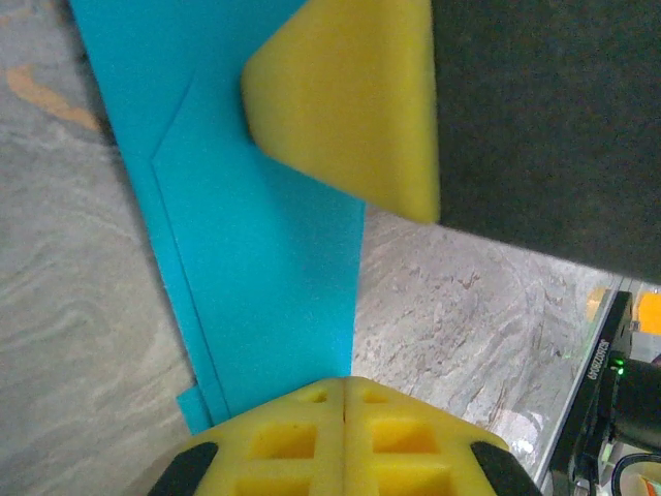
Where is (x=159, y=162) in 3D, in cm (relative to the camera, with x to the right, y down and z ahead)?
(-2.8, -1.3, 6.3)

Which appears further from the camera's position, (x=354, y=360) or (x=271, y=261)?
(x=354, y=360)

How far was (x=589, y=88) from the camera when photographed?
41 mm

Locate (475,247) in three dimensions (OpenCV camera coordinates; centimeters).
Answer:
(5.1, 0.0, 14.8)

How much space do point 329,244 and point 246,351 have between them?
0.096 feet

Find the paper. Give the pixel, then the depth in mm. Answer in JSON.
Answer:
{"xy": [258, 258], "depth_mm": 77}

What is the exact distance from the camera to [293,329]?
0.08 meters

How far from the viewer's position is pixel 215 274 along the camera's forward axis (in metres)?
0.07

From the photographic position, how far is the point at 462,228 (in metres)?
0.05

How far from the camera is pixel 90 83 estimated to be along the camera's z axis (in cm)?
5.7

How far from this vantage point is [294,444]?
0.07 metres

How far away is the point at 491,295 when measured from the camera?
0.16 m

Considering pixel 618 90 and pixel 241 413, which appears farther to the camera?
pixel 241 413

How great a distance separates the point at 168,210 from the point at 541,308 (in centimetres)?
20.0

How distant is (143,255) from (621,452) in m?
0.37

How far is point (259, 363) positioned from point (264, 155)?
0.04 metres

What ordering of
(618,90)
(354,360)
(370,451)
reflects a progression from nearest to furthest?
(618,90)
(370,451)
(354,360)

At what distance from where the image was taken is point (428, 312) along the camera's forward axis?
0.13 m
